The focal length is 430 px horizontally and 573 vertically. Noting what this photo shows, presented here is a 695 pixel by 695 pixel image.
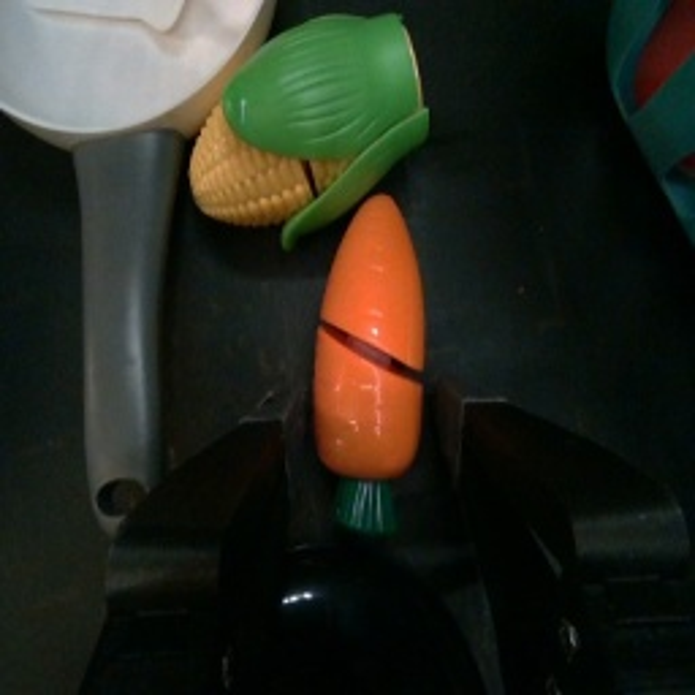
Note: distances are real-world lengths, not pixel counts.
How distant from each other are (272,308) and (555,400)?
10.1 centimetres

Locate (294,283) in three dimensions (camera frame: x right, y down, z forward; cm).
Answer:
(-1.9, -1.6, 14.8)

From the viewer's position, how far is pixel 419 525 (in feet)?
0.453

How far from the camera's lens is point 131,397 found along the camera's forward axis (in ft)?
0.381

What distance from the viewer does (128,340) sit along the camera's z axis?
0.390 feet

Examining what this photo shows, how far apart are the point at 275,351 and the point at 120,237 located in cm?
5.3

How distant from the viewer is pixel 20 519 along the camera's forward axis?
134 millimetres

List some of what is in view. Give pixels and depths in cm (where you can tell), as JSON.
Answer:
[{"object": "toy corn cob", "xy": [299, 123]}, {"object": "white ladle", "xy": [112, 275], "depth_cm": 12.2}, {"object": "carrot", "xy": [370, 357]}]

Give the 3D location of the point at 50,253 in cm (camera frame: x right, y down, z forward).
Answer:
(-10.5, -2.4, 14.8)

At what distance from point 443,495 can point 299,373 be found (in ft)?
0.185

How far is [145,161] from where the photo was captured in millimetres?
129

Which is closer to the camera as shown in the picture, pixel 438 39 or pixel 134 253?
pixel 134 253

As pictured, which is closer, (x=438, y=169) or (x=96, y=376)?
(x=96, y=376)

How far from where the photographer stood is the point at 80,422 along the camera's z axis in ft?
0.458

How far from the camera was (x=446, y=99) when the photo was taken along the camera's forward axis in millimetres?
164

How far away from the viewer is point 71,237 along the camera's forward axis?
0.148 m

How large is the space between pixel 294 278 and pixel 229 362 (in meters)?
0.031
